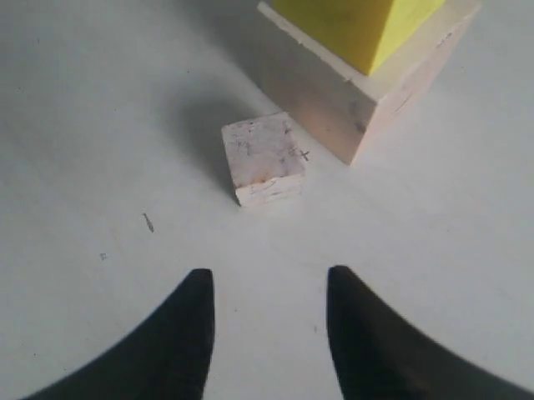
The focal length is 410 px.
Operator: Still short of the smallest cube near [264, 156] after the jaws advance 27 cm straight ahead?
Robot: no
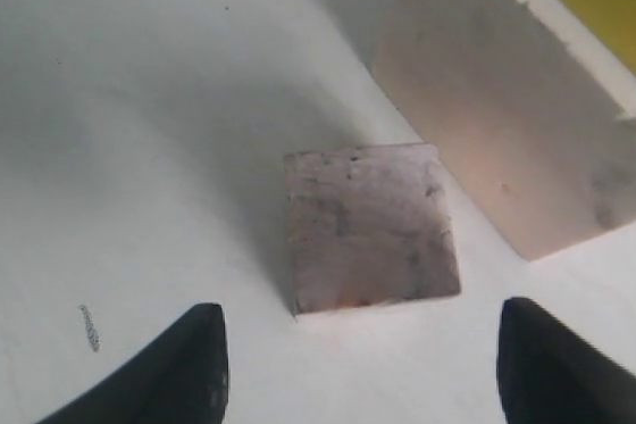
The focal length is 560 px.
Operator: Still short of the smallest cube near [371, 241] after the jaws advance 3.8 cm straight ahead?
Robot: no
